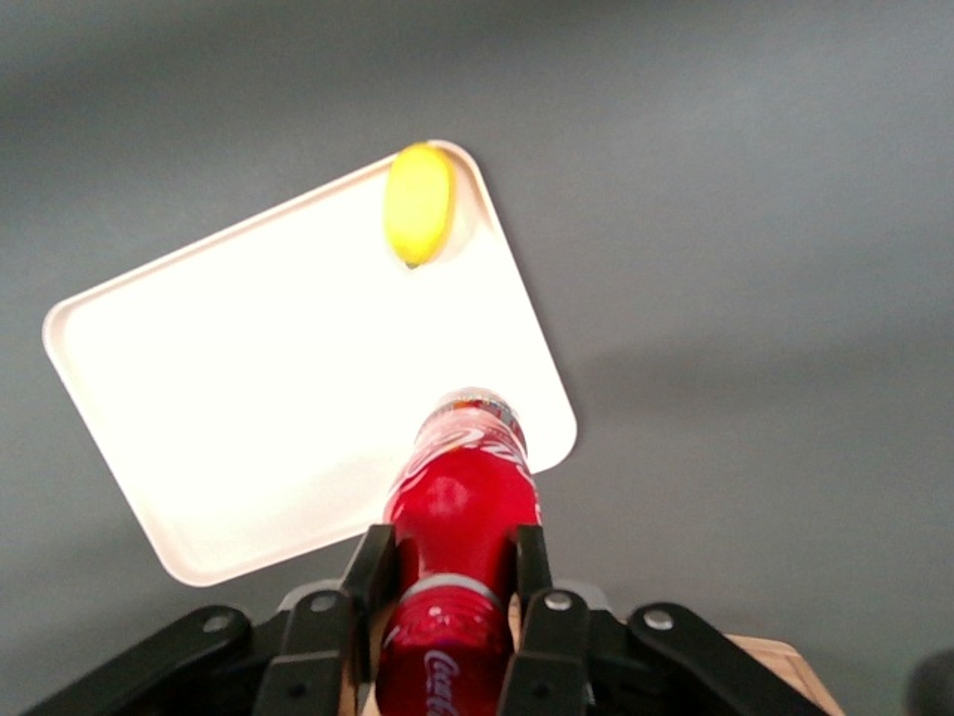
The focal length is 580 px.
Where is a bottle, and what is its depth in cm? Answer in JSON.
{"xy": [465, 491], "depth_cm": 15.1}
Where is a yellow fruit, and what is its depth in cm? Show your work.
Position in the image: (419, 193)
Edge pixels: (418, 143), (418, 264)
Span in pixels = 264 - 143 = 121 px
Real span ≈ 7.7 cm
Depth = focal length × real span / span in pixels = 580 × 7.7 / 121 = 36.9 cm
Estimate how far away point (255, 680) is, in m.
0.081
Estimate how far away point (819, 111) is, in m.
0.396
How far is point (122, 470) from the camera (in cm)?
46.7
